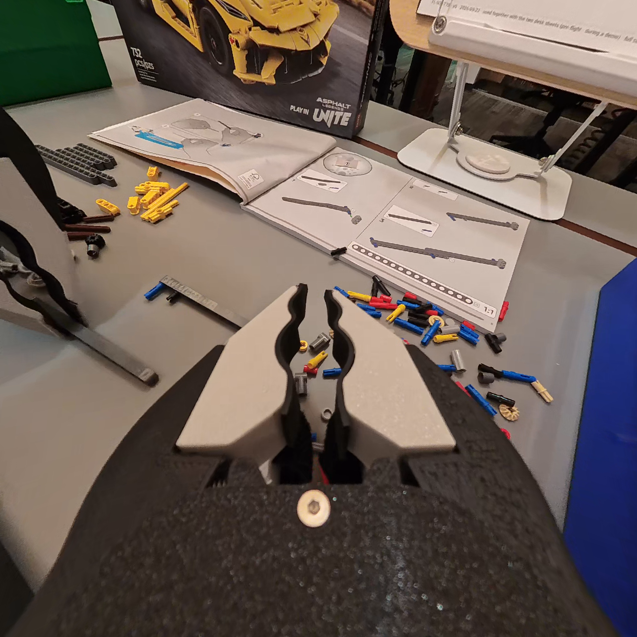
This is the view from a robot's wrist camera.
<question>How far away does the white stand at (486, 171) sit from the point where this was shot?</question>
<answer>37.7 centimeters</answer>
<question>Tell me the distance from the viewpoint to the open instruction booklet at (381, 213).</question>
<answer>30.5 centimeters</answer>
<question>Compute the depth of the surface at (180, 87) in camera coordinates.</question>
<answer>44.7 centimeters</answer>
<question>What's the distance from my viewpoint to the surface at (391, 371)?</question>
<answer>8.4 centimeters</answer>
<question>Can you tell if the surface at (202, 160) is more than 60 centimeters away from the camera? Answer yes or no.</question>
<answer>no</answer>
